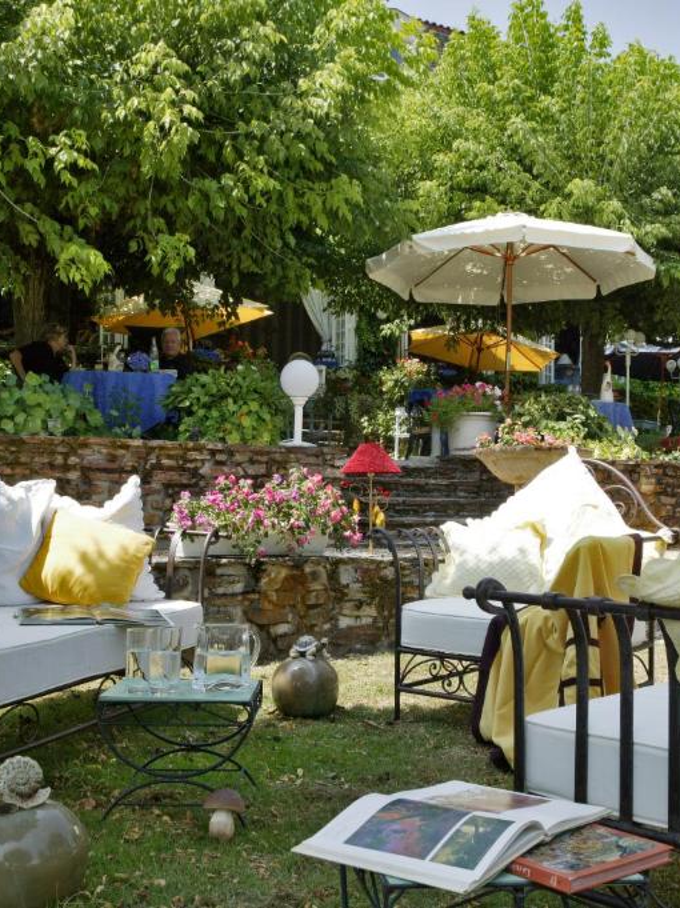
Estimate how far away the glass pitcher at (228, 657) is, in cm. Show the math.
Endpoints: (225, 623), (225, 691)
Physical size ≈ 23.8 cm
Apparent size = 691 - 623 = 68 px
Focal length ≈ 1080 px
Depth = focal length · physical size / apparent size = 1080 · 23.8 / 68 = 378.0 cm
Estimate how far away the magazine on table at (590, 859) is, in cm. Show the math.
Endpoints: (509, 872), (671, 849)
Physical size ≈ 30.1 cm
Apparent size = √((671 - 509)² + (872 - 849)²) = 164 px
Depth = focal length · physical size / apparent size = 1080 · 30.1 / 164 = 198.2 cm
